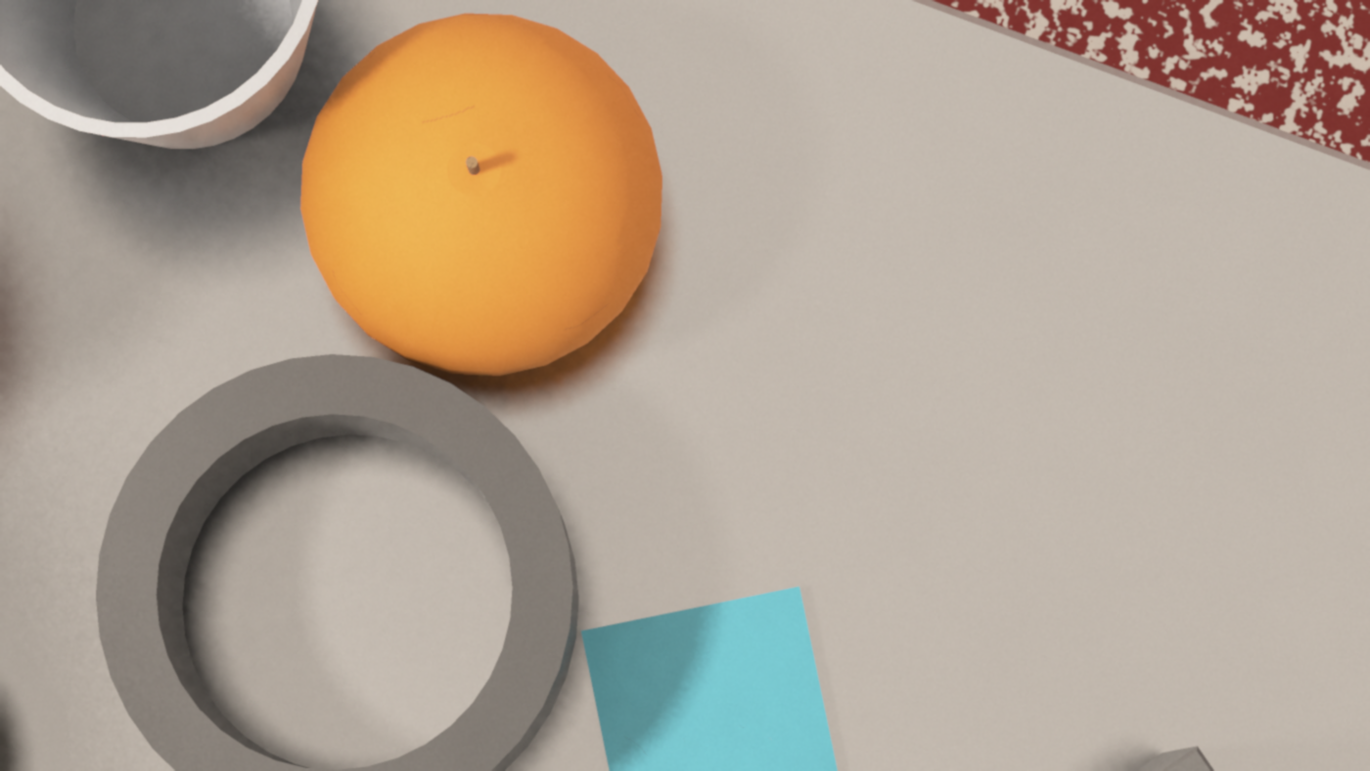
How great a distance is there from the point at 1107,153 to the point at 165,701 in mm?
246

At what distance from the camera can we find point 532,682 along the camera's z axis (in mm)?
947

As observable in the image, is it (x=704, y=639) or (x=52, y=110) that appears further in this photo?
(x=704, y=639)

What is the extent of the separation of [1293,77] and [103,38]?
34.45 inches

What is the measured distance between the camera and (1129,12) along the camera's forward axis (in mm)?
1798

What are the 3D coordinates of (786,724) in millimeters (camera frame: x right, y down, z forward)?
(23, 75, 990)

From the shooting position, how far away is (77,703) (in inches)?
39.17

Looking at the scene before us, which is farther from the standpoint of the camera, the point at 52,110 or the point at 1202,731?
the point at 1202,731

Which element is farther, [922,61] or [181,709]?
[922,61]

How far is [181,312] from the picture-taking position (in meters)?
1.004

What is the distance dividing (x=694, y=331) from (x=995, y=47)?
9.4cm

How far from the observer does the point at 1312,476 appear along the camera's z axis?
0.999m

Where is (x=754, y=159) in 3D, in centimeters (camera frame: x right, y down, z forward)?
(1.6, -5.1, 100.7)

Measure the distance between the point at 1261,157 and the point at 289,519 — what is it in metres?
0.234

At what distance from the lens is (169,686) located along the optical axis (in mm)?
947

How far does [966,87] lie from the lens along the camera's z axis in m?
1.009

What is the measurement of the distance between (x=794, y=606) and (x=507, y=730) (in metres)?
0.081

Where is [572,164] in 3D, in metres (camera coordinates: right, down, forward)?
(-0.024, -0.047, 0.938)

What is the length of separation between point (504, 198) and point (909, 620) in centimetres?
14.2

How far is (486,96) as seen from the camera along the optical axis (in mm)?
937

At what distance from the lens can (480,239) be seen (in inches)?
36.77
